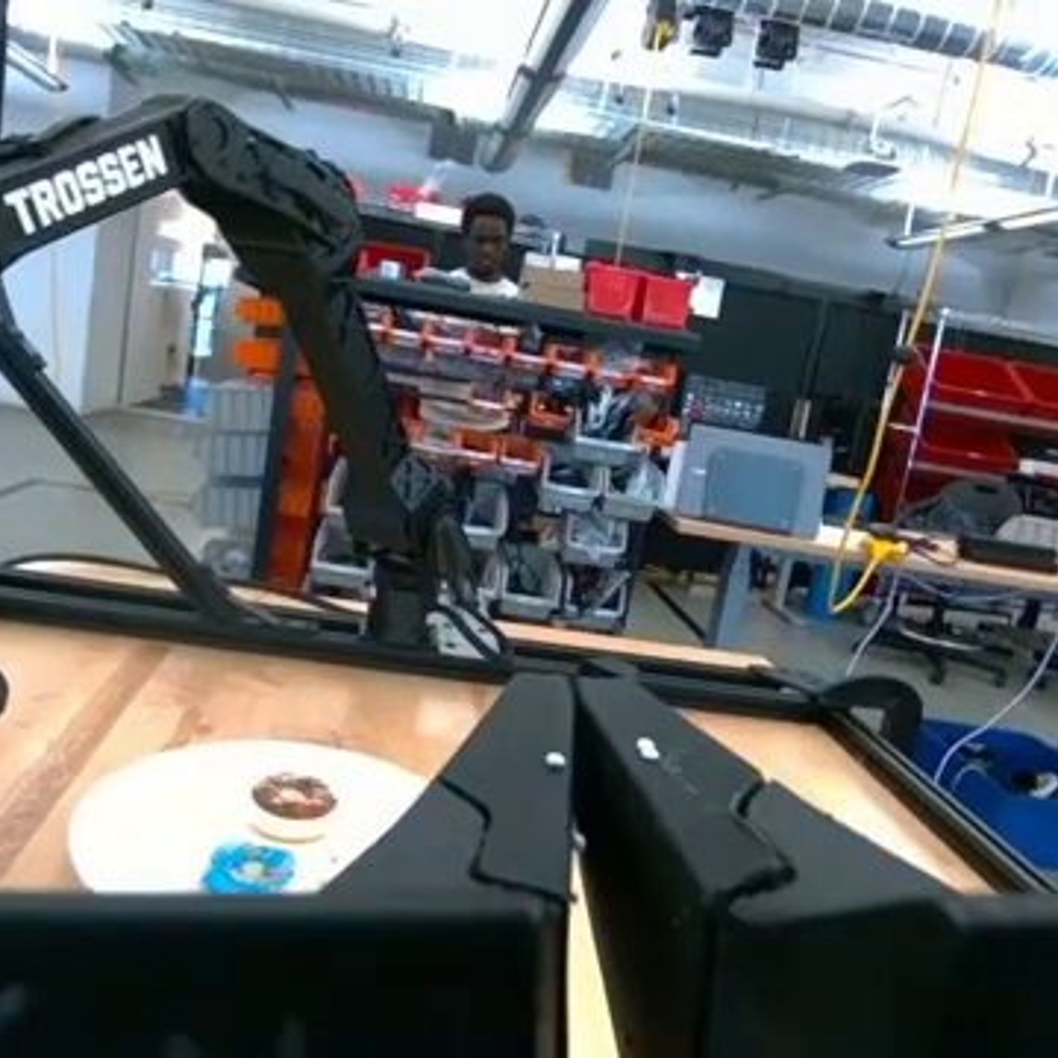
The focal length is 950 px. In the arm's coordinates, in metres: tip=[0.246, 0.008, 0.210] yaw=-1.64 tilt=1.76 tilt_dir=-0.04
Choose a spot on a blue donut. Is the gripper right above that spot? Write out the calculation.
Blue donut: at (251, 868)
Spot straight below the gripper: below the image
Offset right in the image ≈ -0.083 m
Offset up in the image ≈ 0.289 m
Image right, in the arm's axes = (cos(yaw), sin(yaw)) = (cos(-1.64), sin(-1.64)) = (-0.069, -0.998)
Image up, in the arm's axes = (-sin(yaw), cos(yaw)) = (0.998, -0.069)
Move = offset right · image right + offset up · image up = -0.083 · (-0.069, -0.998) + 0.289 · (0.998, -0.069) = (0.294, 0.063) m
Target = tip + move = (0.246, 0.008) + (0.294, 0.063) = (0.540, 0.071) m
Distance to move = √(0.294² + 0.063²) = 0.301 m
Lined up (within 0.02 m)? 0.301 ≥ 0.02, so no
